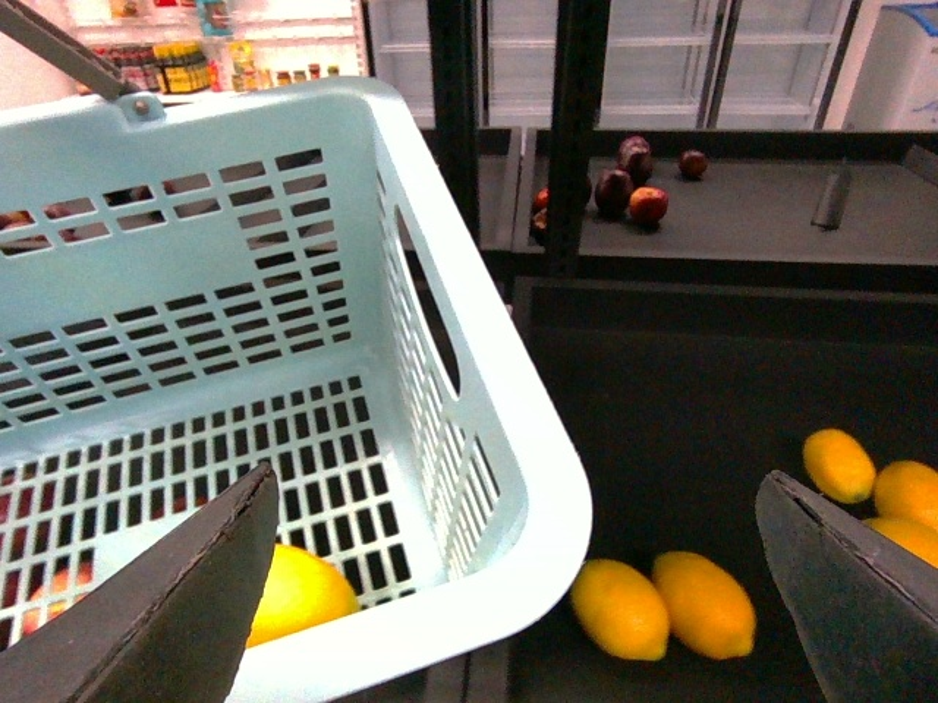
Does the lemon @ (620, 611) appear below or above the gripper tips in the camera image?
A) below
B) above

A

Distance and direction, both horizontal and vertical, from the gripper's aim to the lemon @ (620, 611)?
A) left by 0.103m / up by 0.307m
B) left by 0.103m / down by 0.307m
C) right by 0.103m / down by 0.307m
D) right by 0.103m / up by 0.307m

C

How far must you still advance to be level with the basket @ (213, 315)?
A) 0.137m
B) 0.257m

B

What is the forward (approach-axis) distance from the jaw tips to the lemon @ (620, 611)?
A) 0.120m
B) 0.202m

B

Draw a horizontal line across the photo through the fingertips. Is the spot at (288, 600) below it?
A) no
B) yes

B

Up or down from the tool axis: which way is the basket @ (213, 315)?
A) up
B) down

B

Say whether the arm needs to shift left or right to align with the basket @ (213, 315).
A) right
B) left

B

